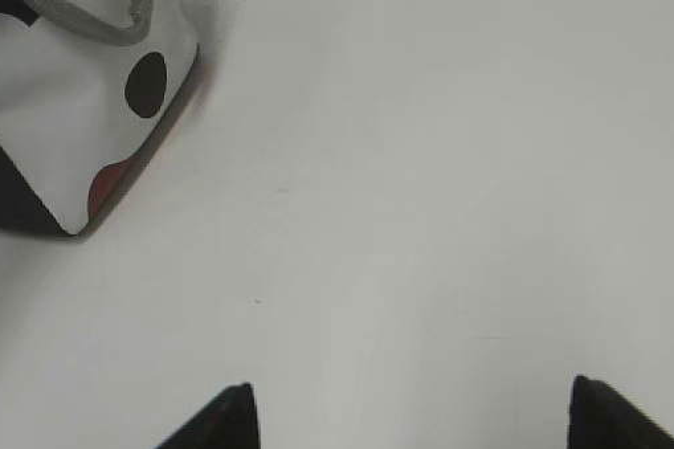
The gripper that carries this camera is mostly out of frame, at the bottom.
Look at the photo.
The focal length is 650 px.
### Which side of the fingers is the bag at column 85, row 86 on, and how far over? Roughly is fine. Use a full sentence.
Compared with the fingertips, the bag at column 85, row 86 sits off to the side by 8 inches left.

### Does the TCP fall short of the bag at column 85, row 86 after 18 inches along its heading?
no

